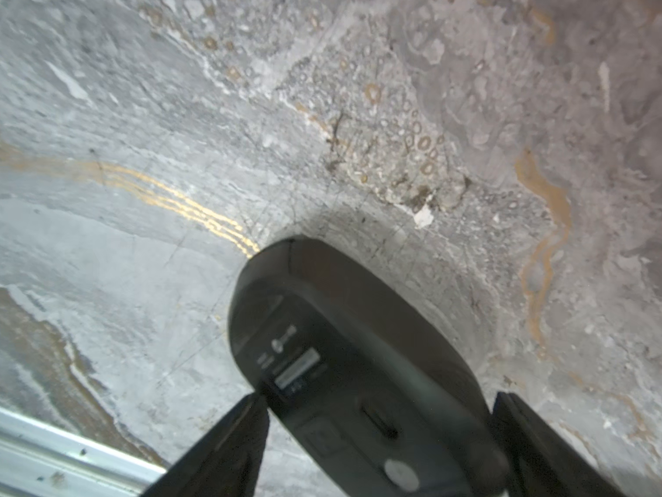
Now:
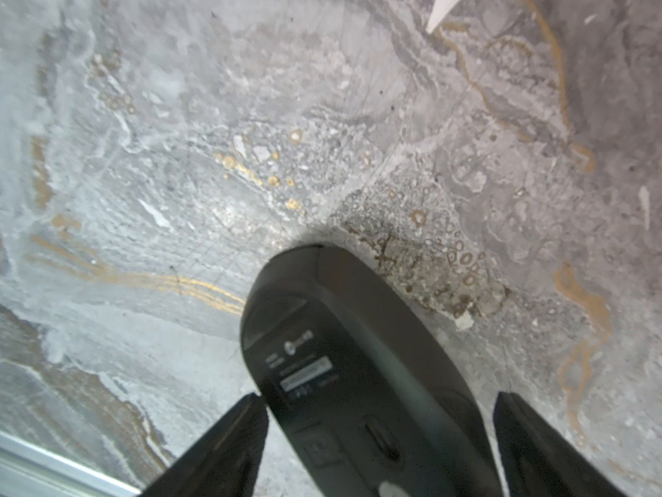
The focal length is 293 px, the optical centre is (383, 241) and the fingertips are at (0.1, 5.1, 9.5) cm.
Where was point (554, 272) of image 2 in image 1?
[515, 160]
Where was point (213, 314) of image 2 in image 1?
[144, 211]
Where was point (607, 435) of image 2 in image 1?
[567, 344]
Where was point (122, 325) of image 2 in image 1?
[34, 225]
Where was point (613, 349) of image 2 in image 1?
[574, 247]
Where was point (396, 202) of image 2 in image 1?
[348, 74]
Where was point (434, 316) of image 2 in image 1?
[391, 210]
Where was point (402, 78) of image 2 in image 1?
out of view
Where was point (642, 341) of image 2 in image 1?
[602, 238]
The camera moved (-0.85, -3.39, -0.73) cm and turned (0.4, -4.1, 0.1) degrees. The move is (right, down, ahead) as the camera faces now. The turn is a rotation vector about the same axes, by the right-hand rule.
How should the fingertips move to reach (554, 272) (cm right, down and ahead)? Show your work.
In image 1: (515, 160)
Lens distortion: small
With the camera's turn undone = (515, 160) rotated by (-0.4, 4.1, -0.1) degrees = (541, 159)
Parallax in y = 159 - 272 = -113 px
Pixels from centre = 159 - 241 = -82 px
Depth = (focal length · move down - pixels from centre · move ahead) / parallax = (293 · (-3.39) - (-82) · (-0.73)) / (-113) = (-993.27 - 59.86) / (-113) = -1053.13 / (-113) = 9.3 cm
Right of the camera = (x - centre x) · depth / focal length = (554 - 383) · 9.3 / 293 = 5.4 cm
Down from the camera = (y - centre y) · depth / focal length = (272 - 241) · 9.3 / 293 = 1.0 cm
From the fingertips = (right, down, depth) - fingertips = (5.4, 1.0, 9.3) - (0.1, 5.1, 9.5) = (5.3, -4.1, -0.2) cm
Between the fingers? no
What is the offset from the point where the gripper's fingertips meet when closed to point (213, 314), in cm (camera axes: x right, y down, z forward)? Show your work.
In image 1: (144, 211)
Lens distortion: small
With the camera's turn undone = (144, 211) rotated by (-0.4, 4.1, -0.1) degrees = (177, 215)
Parallax in y = 215 - 314 = -99 px
Pixels from centre = 215 - 241 = -26 px
Depth = (focal length · move down - pixels from centre · move ahead) / parallax = (293 · (-3.39) - (-26) · (-0.73)) / (-99) = (-993.27 - 18.98) / (-99) = -1012.25 / (-99) = 10.2 cm
Right of the camera = (x - centre x) · depth / focal length = (213 - 383) · 10.2 / 293 = -5.9 cm
Down from the camera = (y - centre y) · depth / focal length = (314 - 241) · 10.2 / 293 = 2.5 cm
From the fingertips = (right, down, depth) - fingertips = (-5.9, 2.5, 10.2) - (0.1, 5.1, 9.5) = (-6.0, -2.6, 0.7) cm
Between the fingers? no
